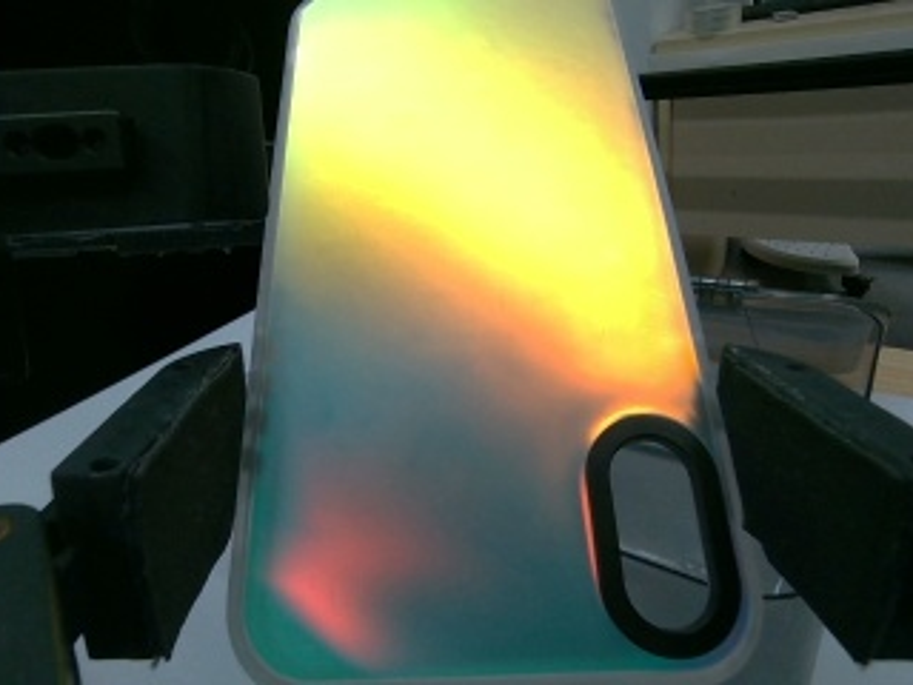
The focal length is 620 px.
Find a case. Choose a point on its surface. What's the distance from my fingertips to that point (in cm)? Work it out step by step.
Where the fingertips would meet: pixel (475, 378), depth ≈ 11.2 cm
Case: pixel (475, 363), depth ≈ 9.7 cm
Forward = object depth - fingertip depth = 9.7 - 11.2 = -1.5 cm
Right of the fingertips ≈ -0.1 cm
Down from the fingertips ≈ -0.3 cm
Straight-line distance = √(forward² + right² + down²) = √((-1.5)² + (-0.1)² + (-0.3)²) = 1.5 cm
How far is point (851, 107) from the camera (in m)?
1.111
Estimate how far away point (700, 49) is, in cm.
117.0
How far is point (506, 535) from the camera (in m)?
0.088
